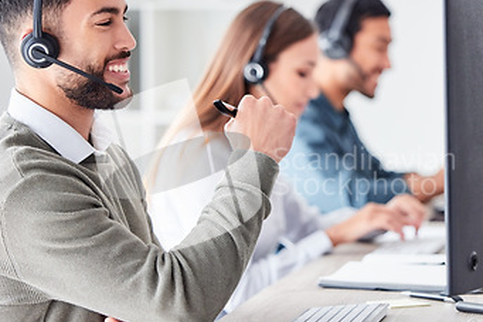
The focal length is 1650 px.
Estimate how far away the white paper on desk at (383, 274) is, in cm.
243.3
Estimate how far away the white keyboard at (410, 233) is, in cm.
296.4
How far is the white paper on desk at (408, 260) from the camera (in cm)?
261.5
